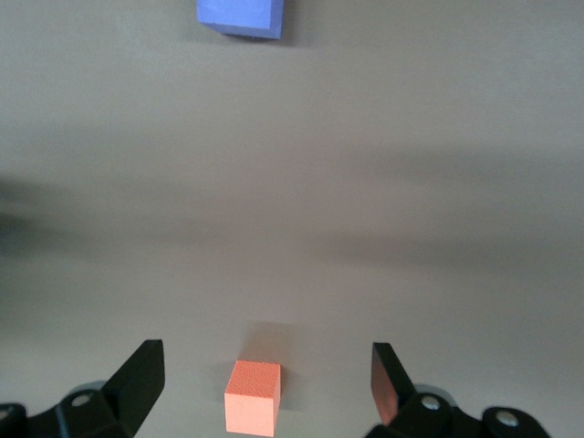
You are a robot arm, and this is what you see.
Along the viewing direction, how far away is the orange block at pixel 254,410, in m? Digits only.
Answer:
0.427
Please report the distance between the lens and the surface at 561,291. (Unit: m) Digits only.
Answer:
0.397
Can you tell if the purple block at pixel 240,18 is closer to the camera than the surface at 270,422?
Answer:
yes
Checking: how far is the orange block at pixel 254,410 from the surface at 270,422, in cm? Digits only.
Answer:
2.6
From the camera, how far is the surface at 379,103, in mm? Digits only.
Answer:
346
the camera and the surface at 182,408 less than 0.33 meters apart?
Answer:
no
